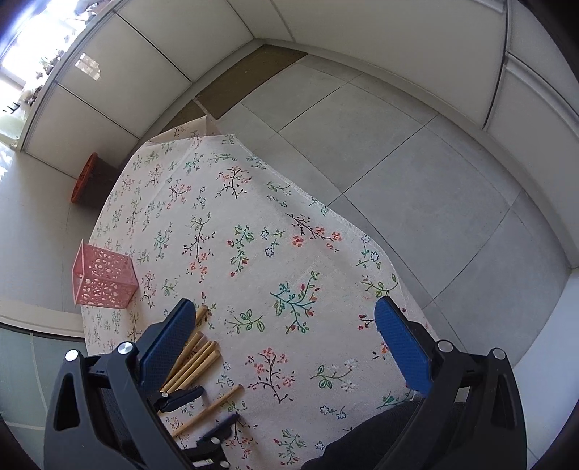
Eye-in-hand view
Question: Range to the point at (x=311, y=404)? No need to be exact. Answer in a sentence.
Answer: Measured from the camera, the point at (x=311, y=404) is 6 inches away.

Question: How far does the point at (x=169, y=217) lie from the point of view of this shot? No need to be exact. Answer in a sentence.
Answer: The range from the camera to the point at (x=169, y=217) is 12 inches.

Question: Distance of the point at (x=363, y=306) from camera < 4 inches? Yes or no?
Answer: no

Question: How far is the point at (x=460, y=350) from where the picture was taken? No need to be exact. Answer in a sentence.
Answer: From where the picture was taken, the point at (x=460, y=350) is about 12 inches away.

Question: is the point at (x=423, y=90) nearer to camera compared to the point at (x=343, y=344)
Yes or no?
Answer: no

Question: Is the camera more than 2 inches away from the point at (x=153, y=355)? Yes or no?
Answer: yes

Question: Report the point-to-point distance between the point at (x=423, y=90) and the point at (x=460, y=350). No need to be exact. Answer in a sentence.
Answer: The 3D distance between the point at (x=423, y=90) and the point at (x=460, y=350) comes to 23 inches.

